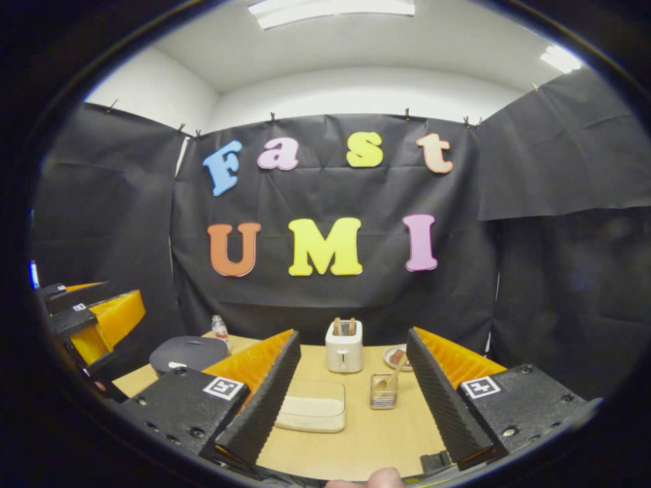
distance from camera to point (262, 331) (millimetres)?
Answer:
1012 mm
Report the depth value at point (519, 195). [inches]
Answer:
27.2 in
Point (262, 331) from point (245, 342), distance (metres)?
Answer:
0.134 m
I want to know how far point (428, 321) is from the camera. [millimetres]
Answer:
948 mm
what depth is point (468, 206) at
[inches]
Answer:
39.5 in
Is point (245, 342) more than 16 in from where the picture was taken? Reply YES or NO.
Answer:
YES
